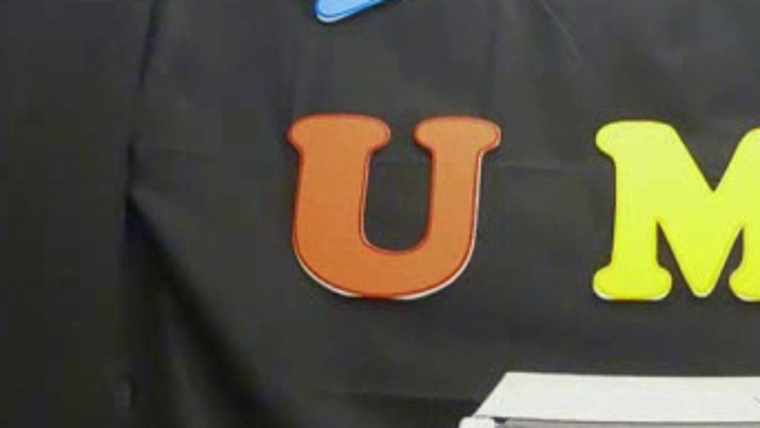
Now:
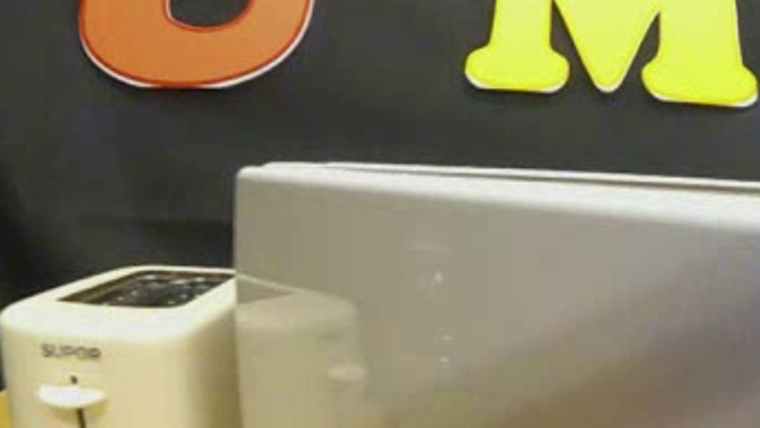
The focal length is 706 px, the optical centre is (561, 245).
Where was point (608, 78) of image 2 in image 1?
[702, 285]
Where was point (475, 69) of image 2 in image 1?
[600, 284]
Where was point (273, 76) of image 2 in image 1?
[449, 290]
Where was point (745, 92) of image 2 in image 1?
out of view
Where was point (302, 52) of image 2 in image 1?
[470, 272]
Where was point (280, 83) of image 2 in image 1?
[454, 295]
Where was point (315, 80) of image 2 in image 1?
[481, 293]
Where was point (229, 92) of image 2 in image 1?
[416, 301]
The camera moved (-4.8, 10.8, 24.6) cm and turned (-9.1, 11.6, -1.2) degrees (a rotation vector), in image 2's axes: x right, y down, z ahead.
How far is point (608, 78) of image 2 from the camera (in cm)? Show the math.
In image 1: (702, 285)
Lens distortion: too large to triangulate
Estimated depth ≈ 74.9 cm
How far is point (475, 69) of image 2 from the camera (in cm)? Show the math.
In image 1: (600, 284)
Lens distortion: too large to triangulate
Estimated depth ≈ 71.8 cm
